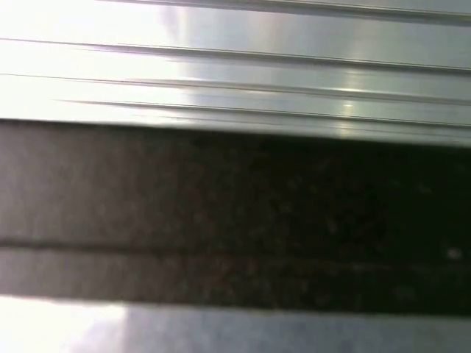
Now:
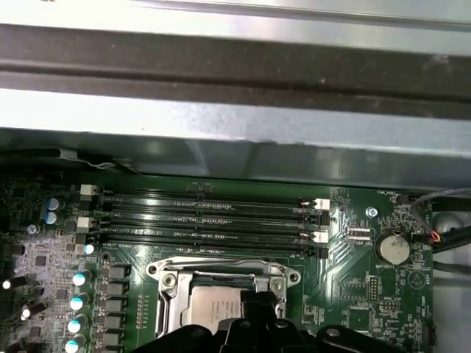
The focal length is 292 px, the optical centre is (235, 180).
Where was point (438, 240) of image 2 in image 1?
out of view
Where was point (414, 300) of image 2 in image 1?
out of view
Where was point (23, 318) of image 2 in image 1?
out of view
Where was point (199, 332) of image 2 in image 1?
out of view
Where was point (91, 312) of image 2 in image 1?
out of view
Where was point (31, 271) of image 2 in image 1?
out of view
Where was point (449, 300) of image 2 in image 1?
out of view
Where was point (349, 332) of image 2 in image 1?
on the gripper
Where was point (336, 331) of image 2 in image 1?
on the gripper
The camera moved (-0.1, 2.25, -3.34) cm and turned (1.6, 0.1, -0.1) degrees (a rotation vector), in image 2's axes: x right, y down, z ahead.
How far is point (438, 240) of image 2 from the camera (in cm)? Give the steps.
In image 1: out of view, so can't triangulate
Estimated depth ≈ 17.9 cm
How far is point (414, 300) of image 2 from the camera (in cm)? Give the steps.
In image 1: out of view, so can't triangulate
Estimated depth ≈ 19.5 cm
